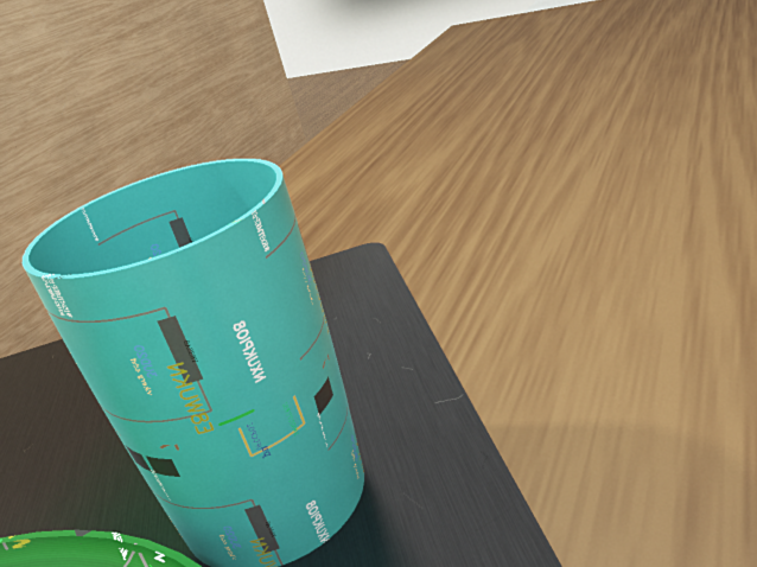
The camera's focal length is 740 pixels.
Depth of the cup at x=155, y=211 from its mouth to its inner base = 12 cm
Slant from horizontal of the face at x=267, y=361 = 88 degrees
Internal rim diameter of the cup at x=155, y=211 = 8 cm
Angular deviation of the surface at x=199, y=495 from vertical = 3 degrees
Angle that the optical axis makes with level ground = 27 degrees
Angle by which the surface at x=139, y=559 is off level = 46 degrees
